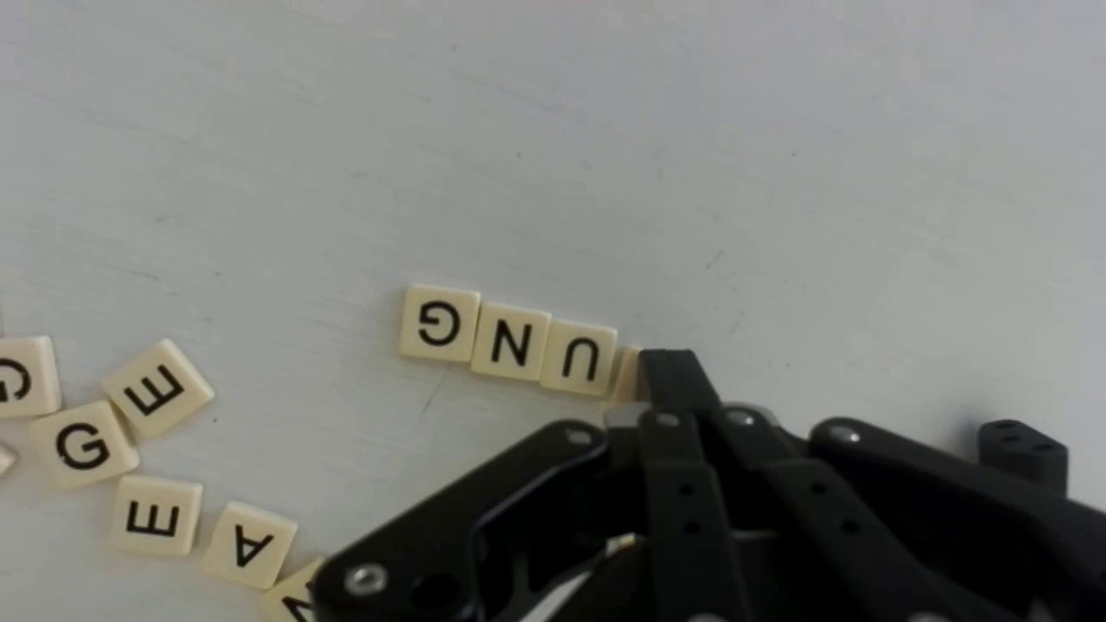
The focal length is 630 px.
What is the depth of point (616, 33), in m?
0.165
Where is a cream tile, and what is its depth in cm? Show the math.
Location: (159, 390)
Endpoints: (124, 415), (191, 364)
Size in pixels = sqrt((191 - 124)**2 + (415 - 364)**2) = 84 px
Actual size ~ 2.0 cm
Depth = focal length * actual size / size in pixels = 630 * 2.0 / 84 = 15.0 cm
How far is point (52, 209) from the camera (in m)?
0.150
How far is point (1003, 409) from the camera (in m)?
0.198
